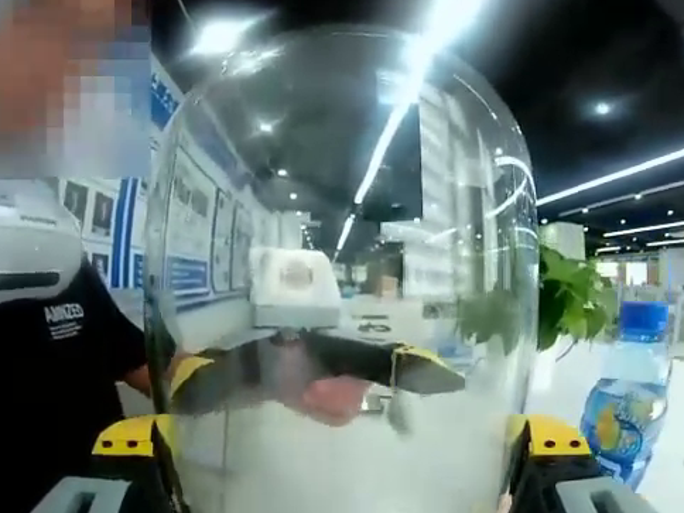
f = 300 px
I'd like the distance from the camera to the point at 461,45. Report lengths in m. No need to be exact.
1.81 m.
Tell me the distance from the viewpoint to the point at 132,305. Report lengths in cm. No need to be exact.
129 cm.
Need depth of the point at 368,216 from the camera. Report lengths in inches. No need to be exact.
3 in.
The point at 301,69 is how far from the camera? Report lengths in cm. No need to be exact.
8 cm.
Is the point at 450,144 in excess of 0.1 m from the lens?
Nope.
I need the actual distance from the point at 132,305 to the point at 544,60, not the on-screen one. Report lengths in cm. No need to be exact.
335 cm.
